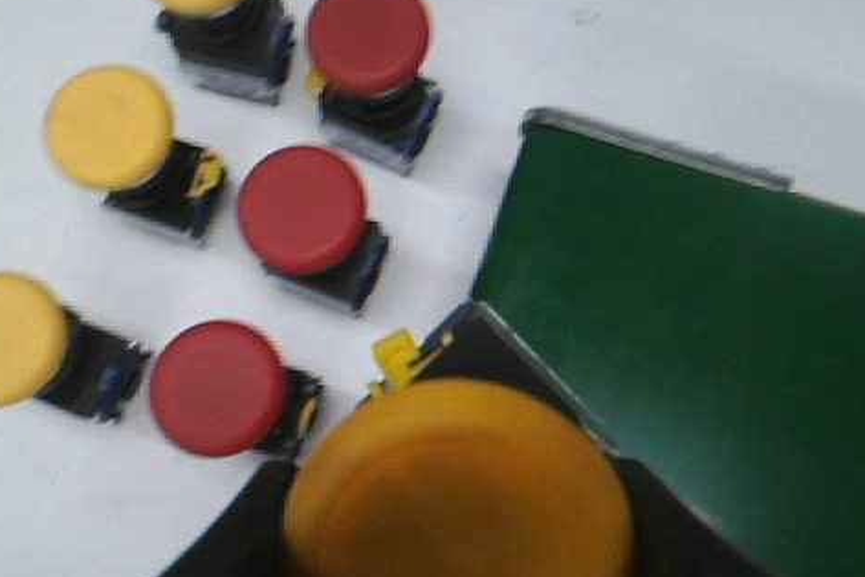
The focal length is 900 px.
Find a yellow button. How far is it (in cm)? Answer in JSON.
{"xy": [459, 555], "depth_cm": 9.5}
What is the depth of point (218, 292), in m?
0.334
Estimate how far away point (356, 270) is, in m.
0.298
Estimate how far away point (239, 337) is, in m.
0.253
